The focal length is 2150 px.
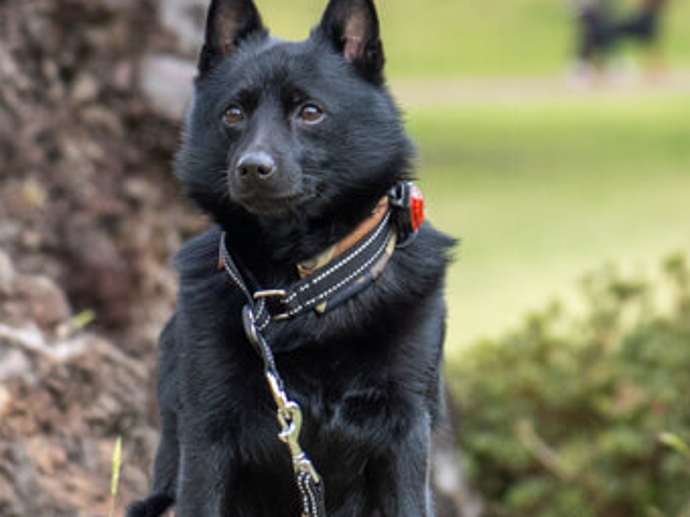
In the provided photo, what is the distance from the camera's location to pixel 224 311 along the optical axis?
4.40 meters

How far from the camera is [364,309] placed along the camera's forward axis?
4357 millimetres

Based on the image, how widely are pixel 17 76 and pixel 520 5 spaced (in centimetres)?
3028

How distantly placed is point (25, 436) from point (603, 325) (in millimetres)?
3391

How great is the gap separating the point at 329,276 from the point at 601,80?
89.9 ft

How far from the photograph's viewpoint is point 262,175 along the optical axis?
422 centimetres

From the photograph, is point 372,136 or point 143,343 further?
point 143,343

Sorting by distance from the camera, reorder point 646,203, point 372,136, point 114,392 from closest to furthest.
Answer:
point 372,136 → point 114,392 → point 646,203

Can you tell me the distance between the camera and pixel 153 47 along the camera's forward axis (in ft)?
28.3

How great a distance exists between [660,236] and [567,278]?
2.04m

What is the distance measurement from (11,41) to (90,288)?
97 cm

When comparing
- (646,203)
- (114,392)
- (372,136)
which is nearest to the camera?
(372,136)

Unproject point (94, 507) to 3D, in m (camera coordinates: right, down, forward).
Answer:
(-0.76, 0.77, 6.78)

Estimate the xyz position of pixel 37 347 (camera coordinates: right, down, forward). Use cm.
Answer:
(-99, 29, 722)

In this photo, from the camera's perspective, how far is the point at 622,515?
348 inches

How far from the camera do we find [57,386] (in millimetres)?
7146

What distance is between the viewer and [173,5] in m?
8.74

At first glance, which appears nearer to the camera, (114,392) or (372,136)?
(372,136)

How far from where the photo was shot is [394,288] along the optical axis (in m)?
4.40

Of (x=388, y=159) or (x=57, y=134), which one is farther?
(x=57, y=134)

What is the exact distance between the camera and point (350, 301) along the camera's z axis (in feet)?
14.3

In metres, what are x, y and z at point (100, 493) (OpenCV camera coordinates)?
(-0.76, 0.74, 6.90)

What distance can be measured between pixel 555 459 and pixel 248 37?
4607 millimetres
